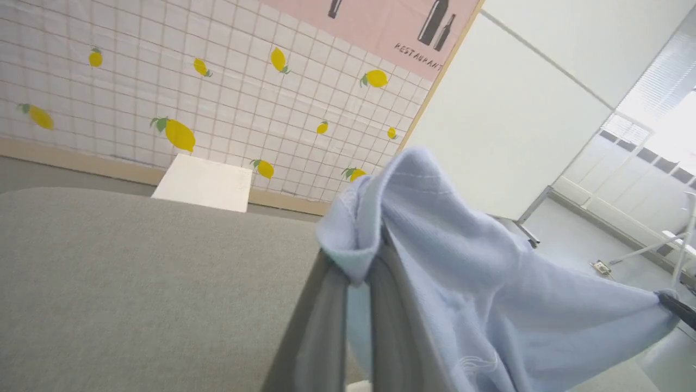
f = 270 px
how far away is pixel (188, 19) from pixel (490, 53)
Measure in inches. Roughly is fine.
approx. 42 in
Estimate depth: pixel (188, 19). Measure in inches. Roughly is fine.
approx. 24 in
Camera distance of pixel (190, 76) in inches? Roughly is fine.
approx. 27 in
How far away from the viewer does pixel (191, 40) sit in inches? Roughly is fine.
approx. 25 in
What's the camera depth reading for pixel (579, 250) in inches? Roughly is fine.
approx. 90 in
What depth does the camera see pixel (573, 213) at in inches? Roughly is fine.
approx. 127 in
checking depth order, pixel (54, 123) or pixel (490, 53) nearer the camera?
pixel (54, 123)
